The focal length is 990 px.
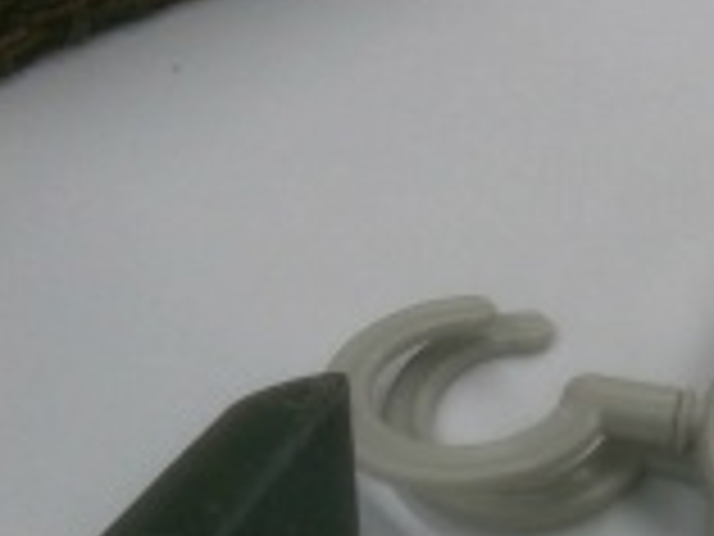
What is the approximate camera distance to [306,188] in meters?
0.307

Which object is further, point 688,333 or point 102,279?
point 102,279

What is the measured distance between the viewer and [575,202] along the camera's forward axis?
285 mm

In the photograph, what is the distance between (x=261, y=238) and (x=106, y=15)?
126 millimetres

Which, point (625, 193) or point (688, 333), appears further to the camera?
point (625, 193)

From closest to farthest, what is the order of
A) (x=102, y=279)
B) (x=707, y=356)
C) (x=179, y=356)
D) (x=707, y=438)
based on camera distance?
1. (x=707, y=438)
2. (x=707, y=356)
3. (x=179, y=356)
4. (x=102, y=279)

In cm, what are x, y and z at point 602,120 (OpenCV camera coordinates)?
(7.8, -4.7, 31.1)

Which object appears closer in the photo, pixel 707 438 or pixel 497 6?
pixel 707 438

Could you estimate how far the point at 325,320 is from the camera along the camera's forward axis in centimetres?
26.6

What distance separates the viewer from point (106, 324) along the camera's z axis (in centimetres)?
27.8

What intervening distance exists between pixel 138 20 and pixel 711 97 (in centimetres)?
20.5

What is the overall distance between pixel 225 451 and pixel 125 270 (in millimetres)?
214

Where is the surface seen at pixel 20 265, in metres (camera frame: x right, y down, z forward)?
(-0.089, 0.001, 0.300)

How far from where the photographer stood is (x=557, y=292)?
26.1 centimetres

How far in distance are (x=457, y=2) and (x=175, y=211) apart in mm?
135

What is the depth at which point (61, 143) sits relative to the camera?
1.114 ft

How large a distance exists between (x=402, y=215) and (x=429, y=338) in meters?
0.059

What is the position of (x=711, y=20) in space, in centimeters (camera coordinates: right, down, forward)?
(12.6, -8.9, 34.4)

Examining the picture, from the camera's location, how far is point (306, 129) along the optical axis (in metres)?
0.329

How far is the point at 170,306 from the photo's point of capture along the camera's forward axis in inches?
10.99

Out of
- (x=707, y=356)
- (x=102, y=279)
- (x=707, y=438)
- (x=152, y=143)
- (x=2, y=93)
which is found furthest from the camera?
(x=2, y=93)

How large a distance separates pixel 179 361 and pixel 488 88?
13.7cm

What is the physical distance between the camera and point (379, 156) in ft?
1.029
